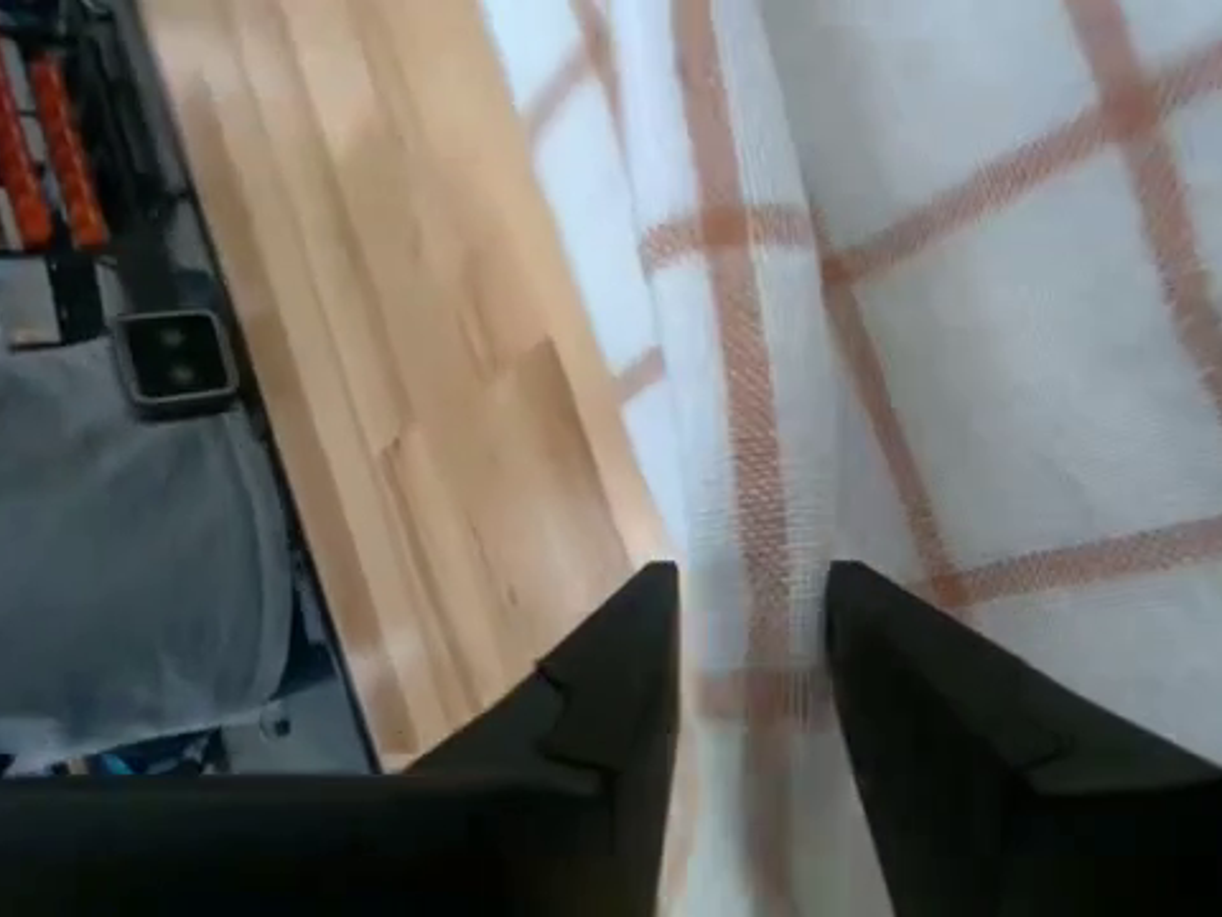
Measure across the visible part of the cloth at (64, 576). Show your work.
Real size ≈ 33.7 cm
Edges: (30, 354), (92, 750)
Apparent size = √((92 - 30)² + (750 - 354)²) = 401 px
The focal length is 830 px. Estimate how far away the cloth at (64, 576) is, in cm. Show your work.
Depth = focal length × real size / apparent size = 830 × 33.7 / 401 = 69.8 cm
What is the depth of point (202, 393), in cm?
38.8
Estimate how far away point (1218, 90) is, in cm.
11.6
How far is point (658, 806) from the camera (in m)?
0.078
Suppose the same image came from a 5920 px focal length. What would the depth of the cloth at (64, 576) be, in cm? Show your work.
Depth = focal length × real size / apparent size = 5920 × 33.7 / 401 = 497.5 cm
